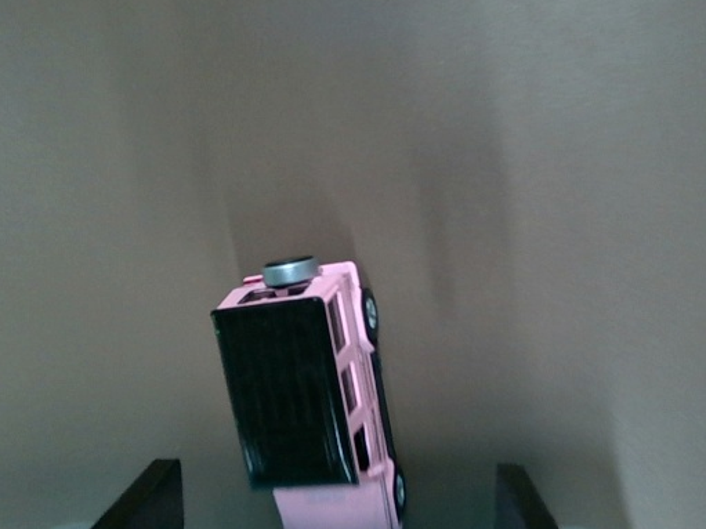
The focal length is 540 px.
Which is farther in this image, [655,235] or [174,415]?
[174,415]

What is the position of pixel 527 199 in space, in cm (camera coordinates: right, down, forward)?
(6.9, -2.6, 21.0)

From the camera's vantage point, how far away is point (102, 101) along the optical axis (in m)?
0.246

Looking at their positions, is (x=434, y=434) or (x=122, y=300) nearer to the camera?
(x=434, y=434)

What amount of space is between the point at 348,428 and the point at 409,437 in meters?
0.065

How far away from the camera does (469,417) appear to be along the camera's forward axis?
8.91 inches

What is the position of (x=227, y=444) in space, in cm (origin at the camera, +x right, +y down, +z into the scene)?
(-5.9, 8.5, 25.4)

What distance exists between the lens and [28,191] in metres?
0.261

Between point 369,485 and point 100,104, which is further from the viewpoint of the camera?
point 100,104

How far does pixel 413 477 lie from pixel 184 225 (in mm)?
153

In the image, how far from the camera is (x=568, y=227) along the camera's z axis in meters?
0.208

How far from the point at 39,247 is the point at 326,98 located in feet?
0.519

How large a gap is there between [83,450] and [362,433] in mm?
168

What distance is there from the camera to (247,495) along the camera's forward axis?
25.5cm

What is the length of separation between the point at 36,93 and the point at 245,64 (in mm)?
103

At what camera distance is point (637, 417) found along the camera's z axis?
210mm

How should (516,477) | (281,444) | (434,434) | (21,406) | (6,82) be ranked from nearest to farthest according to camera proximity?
(516,477), (281,444), (434,434), (6,82), (21,406)

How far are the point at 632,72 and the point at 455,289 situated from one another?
4.17 inches

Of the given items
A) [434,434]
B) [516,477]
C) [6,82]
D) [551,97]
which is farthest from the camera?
[6,82]

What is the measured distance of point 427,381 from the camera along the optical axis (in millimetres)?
228

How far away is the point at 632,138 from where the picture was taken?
198mm

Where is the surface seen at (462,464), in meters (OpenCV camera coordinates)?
(0.048, 0.088, 0.230)

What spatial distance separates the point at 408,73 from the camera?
21.4 centimetres
